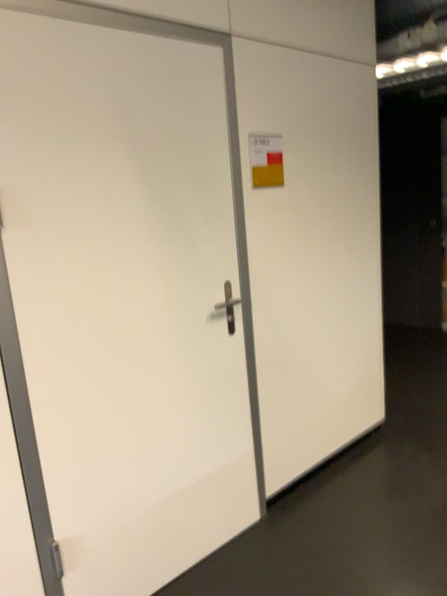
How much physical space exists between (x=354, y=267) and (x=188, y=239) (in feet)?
3.85

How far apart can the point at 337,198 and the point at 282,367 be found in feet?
3.02

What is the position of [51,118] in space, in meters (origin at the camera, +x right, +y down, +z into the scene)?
(-0.52, -0.53, 1.51)

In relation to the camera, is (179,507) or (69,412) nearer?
(69,412)

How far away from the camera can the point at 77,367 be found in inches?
64.5

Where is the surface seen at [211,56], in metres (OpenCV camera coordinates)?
(-0.05, -0.92, 1.92)

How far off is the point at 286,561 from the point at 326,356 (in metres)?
1.00

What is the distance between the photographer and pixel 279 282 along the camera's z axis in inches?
90.8

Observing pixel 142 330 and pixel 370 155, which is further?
pixel 370 155

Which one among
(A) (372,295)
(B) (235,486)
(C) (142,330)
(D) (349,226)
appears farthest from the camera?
(A) (372,295)

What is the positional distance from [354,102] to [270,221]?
2.95ft

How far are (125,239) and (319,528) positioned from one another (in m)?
1.51

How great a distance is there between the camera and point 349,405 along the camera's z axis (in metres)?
2.83

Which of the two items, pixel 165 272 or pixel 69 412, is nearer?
pixel 69 412

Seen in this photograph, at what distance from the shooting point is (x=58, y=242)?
5.12 ft

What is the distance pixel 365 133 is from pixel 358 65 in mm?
338

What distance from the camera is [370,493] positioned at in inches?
95.1

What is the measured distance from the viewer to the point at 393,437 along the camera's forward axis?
2930 mm

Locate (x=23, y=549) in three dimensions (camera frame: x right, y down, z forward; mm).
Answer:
(-624, 786, 1561)

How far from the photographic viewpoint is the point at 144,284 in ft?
5.90

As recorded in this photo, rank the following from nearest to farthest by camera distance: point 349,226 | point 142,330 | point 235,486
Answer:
point 142,330, point 235,486, point 349,226

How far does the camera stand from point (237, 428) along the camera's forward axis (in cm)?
219

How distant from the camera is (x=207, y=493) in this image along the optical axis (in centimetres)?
210
